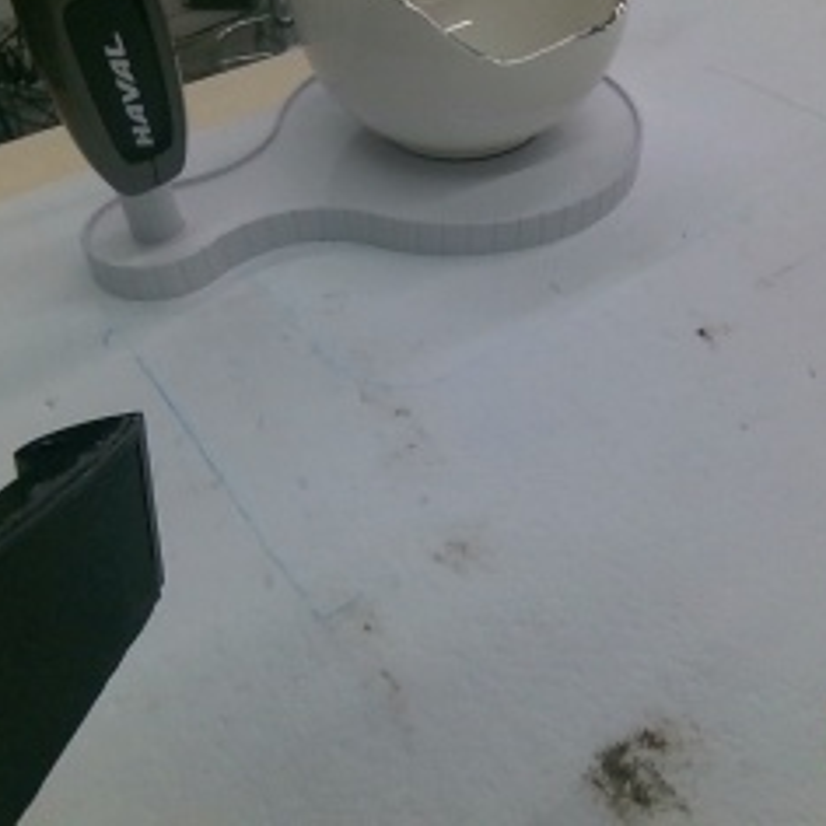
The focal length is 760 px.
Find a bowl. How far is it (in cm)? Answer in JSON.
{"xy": [460, 64], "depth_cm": 27.0}
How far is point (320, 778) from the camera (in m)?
0.180
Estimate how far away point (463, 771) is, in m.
0.181
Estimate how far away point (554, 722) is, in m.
0.188
